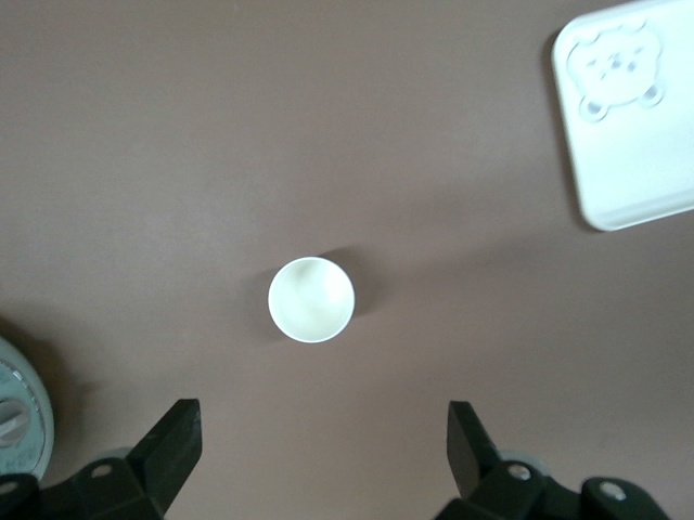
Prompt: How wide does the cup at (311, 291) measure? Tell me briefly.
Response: I'd say 8.7 centimetres.

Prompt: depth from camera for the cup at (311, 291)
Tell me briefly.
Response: Close to 45.3 centimetres.

